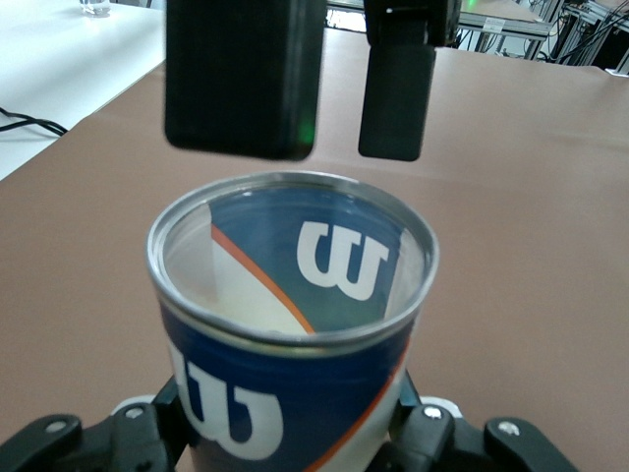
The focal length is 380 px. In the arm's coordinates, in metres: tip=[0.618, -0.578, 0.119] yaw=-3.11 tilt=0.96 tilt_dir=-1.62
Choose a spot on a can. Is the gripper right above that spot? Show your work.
Can: at (296, 324)
Spot straight below the gripper: (293, 384)
Gap right in the picture: about 0.000 m
Gap up in the picture: about 0.016 m
Picture right, in the arm's axes = (cos(yaw), sin(yaw)) = (cos(-3.11), sin(-3.11)) = (-1.000, -0.032)
Picture up, in the arm's axes = (-sin(yaw), cos(yaw)) = (0.032, -1.000)
Move = gap right * picture right + gap up * picture up = 0.000 * (-1.000, -0.032) + 0.016 * (0.032, -1.000) = (0.001, -0.016) m
Target = tip + move = (0.618, -0.578) + (0.001, -0.016) = (0.619, -0.594) m
Length of the move = sqrt(0.001^2 + (-0.016)^2) = 0.016 m
Lined up (within 0.02 m)? 0.016 < 0.02, so yes
